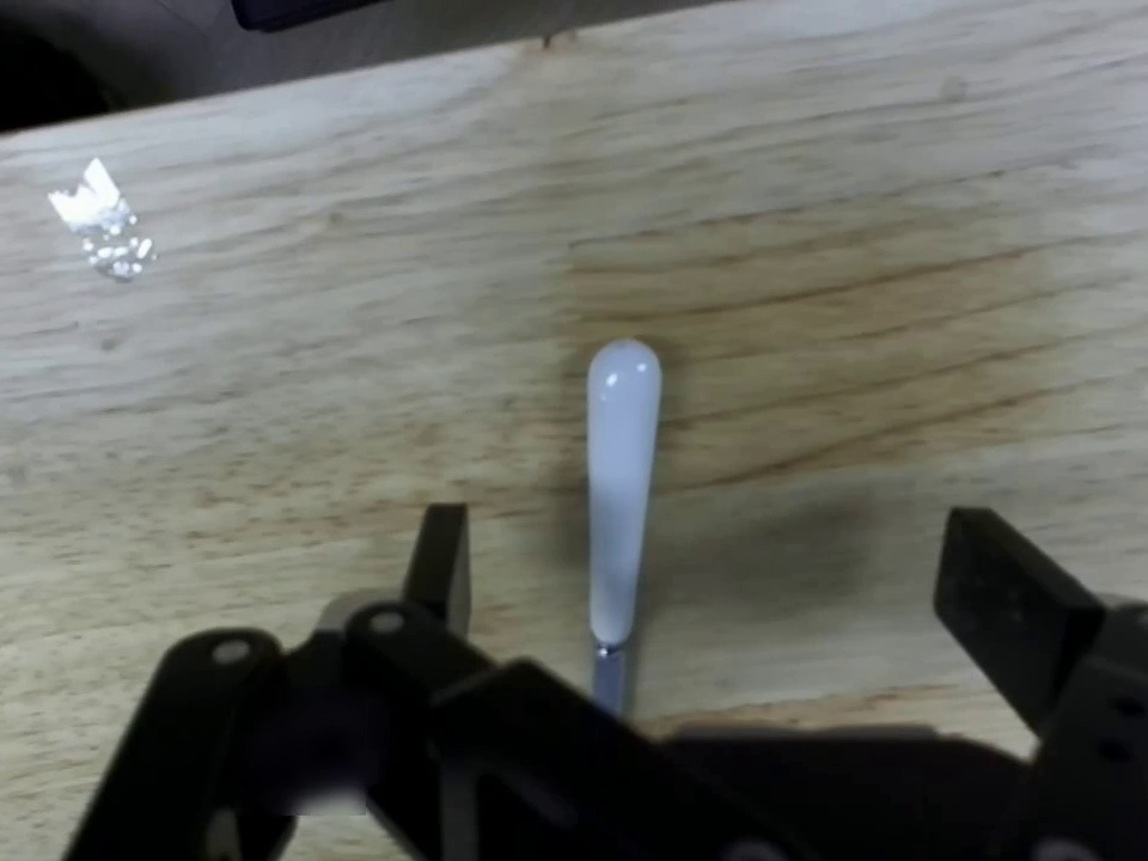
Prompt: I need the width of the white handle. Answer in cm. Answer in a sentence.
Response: My estimate is 1cm.

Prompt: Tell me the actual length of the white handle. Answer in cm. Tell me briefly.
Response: Approximately 6cm.

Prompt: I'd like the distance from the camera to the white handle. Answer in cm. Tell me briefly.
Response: Roughly 16cm.

